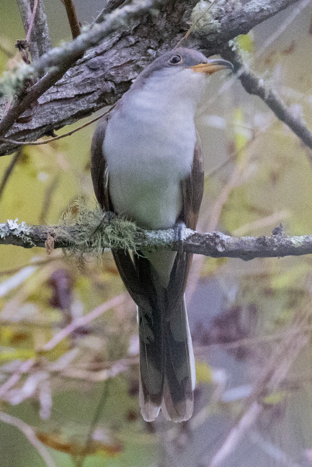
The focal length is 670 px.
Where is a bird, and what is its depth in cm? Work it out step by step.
Position in the image: (155, 201)
Endpoints: (155, 61), (155, 417)
Size in pixels = 417 - 61 = 356 px
Real size ≈ 26.6 cm
Depth = focal length · real size / size in pixels = 670 · 26.6 / 356 = 50.1 cm
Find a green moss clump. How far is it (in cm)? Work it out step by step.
Position in the image: (96, 230)
Endpoints: (60, 222), (134, 238)
Size in pixels = √((134 - 60)² + (238 - 222)²) = 76 px
Real size ≈ 5.3 cm
Depth = focal length · real size / size in pixels = 670 · 5.3 / 76 = 46.7 cm
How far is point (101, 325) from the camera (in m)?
0.59
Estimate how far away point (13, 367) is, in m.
0.57
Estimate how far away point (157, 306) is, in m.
0.54
